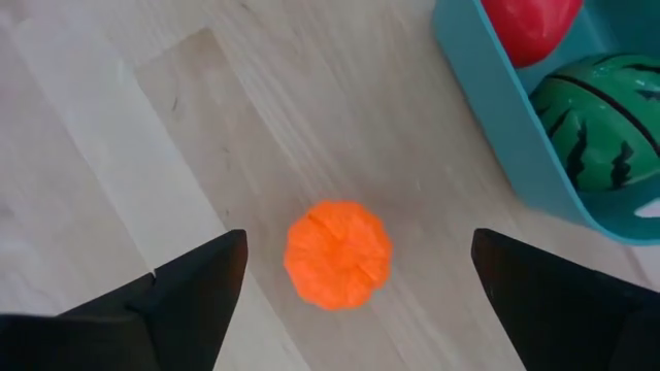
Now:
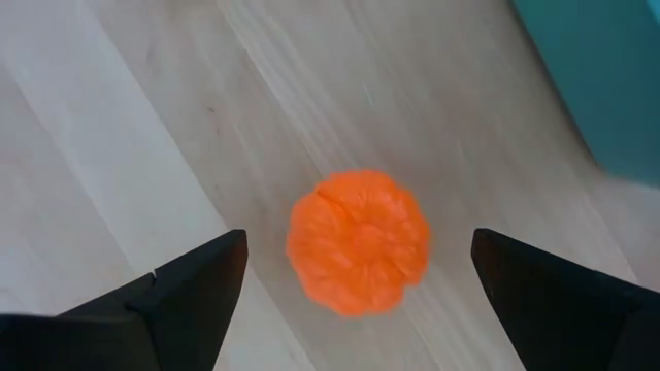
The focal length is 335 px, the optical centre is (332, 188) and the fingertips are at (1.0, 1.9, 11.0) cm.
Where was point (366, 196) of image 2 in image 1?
[345, 221]
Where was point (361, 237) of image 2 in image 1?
[341, 252]
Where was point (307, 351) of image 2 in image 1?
[296, 343]
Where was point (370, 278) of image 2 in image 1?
[347, 283]
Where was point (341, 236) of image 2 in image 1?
[326, 251]
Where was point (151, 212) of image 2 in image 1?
[169, 227]
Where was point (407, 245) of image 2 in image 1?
[376, 259]
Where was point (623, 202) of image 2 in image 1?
[541, 227]
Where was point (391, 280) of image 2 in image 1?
[363, 285]
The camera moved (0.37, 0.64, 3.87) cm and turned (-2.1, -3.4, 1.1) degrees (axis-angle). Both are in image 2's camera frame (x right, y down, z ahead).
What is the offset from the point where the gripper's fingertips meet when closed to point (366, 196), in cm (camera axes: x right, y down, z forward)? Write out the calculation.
In image 1: (345, 221)
Lens distortion: small
Corrected for the turn = (345, 221) rotated by (2.1, 3.4, -1.1) degrees = (365, 208)
Parallax in y = 208 - 196 = 12 px
Pixels from centre = 208 - 188 = 20 px
Depth = (focal length · move down - pixels from centre · move ahead) / parallax = (335 · 0.64 - 20 · 3.87) / 12 = (214.4 - 77.4) / 12 = 137 / 12 = 11.4 cm
Right of the camera = (x - centre x) · depth / focal length = (366 - 332) · 11.4 / 335 = 1.2 cm
Down from the camera = (y - centre y) · depth / focal length = (196 - 188) · 11.4 / 335 = 0.3 cm
Offset = (right, down, depth) - fingertips = (1.2, 0.3, 11.4) - (1.0, 1.9, 11.0) = (0.2, -1.6, 0.4) cm
Between the fingers? maybe
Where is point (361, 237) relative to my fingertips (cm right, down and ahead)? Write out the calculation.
In image 1: (341, 252)
Lens distortion: small
Corrected for the turn = (341, 252) rotated by (2.1, 3.4, -1.1) degrees = (362, 239)
Parallax in y = 239 - 237 = 2 px, too small to triangulate
Depth by eye ≈ 10.8 cm
Right of the camera = (x - centre x) · depth / focal length = (361 - 332) · 10.8 / 335 = 0.9 cm
Down from the camera = (y - centre y) · depth / focal length = (237 - 188) · 10.8 / 335 = 1.6 cm
Offset = (right, down, depth) - fingertips = (0.9, 1.6, 10.8) - (1.0, 1.9, 11.0) = (-0.1, -0.3, -0.2) cm
Between the fingers? yes
